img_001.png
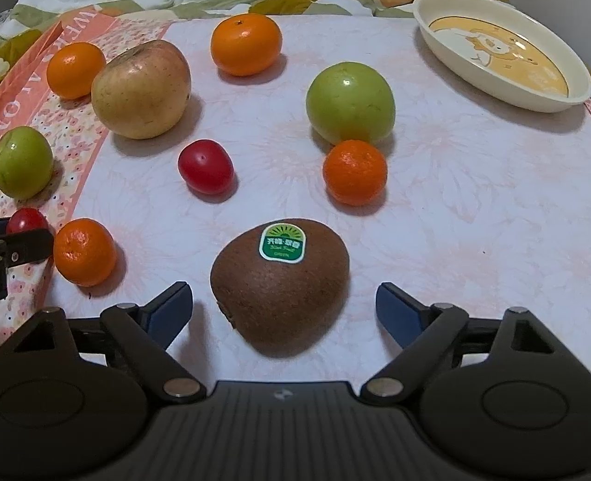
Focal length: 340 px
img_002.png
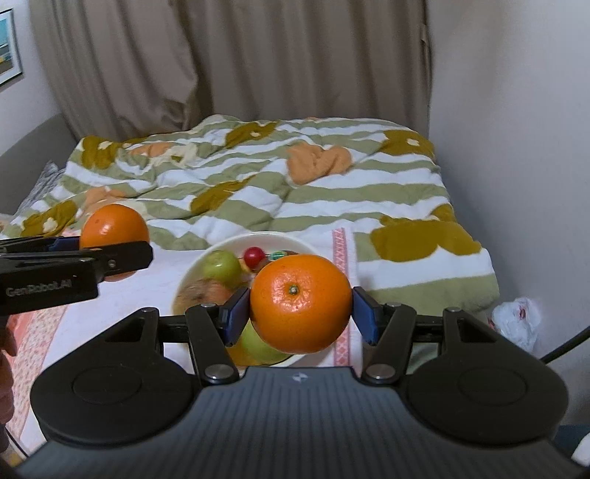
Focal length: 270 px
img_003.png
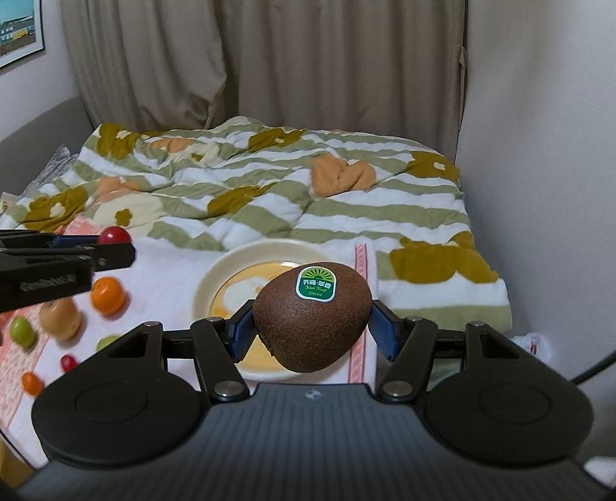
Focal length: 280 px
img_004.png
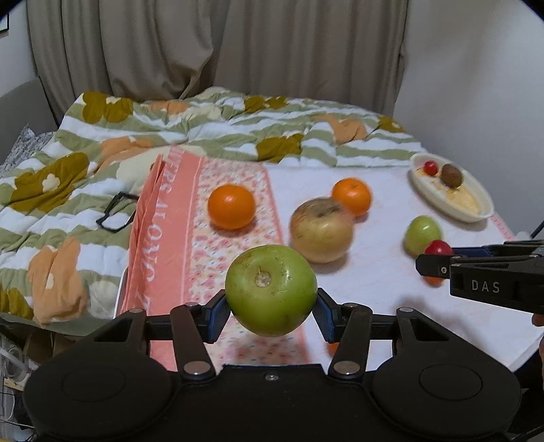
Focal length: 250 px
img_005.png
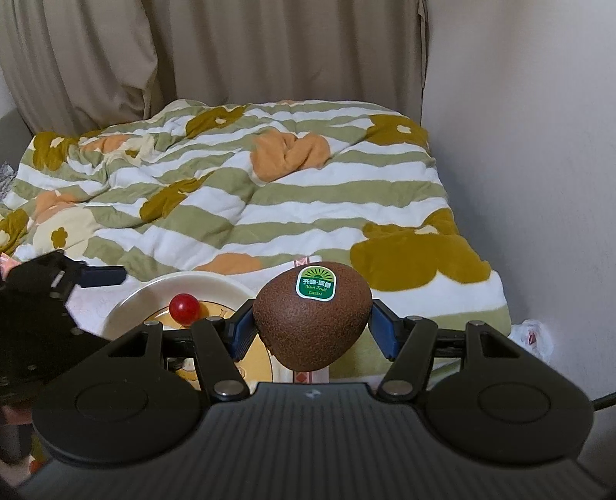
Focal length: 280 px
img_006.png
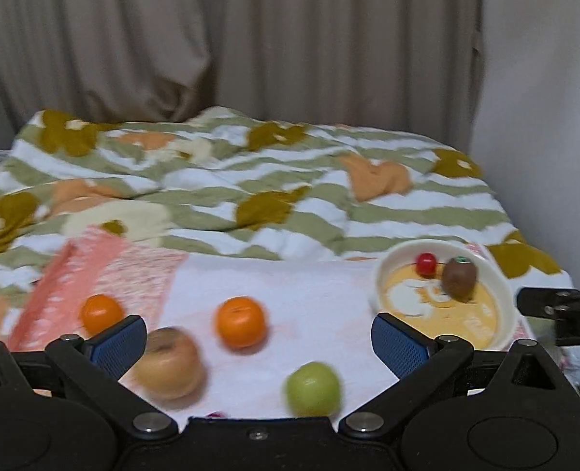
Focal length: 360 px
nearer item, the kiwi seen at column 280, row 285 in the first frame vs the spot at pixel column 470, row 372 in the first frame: the spot at pixel column 470, row 372 in the first frame
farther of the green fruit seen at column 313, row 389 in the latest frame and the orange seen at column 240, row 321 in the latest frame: the orange
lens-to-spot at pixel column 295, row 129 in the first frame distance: 226 mm
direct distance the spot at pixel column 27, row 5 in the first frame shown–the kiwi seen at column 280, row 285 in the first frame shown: 1221 mm
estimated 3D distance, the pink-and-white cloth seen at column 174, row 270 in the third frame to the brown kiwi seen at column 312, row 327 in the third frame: 362 mm
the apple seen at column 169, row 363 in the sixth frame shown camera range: 300 mm
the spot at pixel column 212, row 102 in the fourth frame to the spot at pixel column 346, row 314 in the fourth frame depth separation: 952 mm
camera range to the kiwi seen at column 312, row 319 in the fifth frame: 113 mm
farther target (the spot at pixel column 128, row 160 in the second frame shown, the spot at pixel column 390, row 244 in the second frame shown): the spot at pixel column 128, row 160 in the second frame shown
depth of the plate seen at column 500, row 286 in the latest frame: 428 mm
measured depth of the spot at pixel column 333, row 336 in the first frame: 162 mm
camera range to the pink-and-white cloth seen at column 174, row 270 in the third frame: 406 mm
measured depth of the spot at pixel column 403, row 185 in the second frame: 754 mm
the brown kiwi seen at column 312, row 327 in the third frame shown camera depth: 113 mm
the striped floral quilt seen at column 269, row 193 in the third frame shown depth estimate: 803 mm
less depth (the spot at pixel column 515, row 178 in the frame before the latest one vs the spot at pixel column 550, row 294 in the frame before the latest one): the spot at pixel column 550, row 294 in the frame before the latest one
